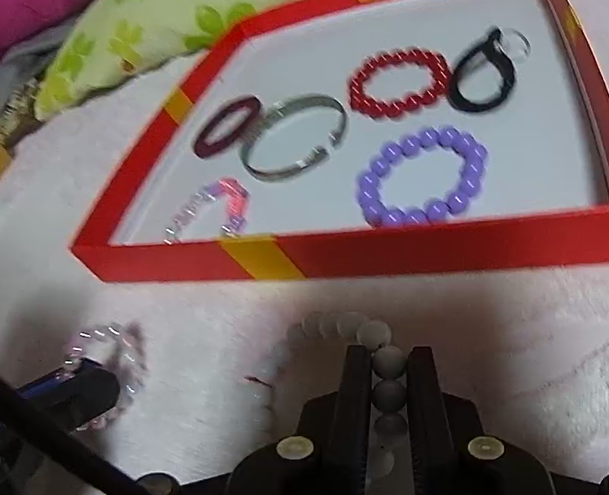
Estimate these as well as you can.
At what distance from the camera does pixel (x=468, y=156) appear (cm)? Around 18 cm
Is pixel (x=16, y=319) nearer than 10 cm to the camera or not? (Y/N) N
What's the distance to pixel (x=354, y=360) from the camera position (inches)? Around 4 in
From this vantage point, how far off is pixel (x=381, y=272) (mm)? Around 170 mm
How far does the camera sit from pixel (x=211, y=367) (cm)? Around 18 cm
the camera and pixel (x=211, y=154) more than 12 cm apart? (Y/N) Y
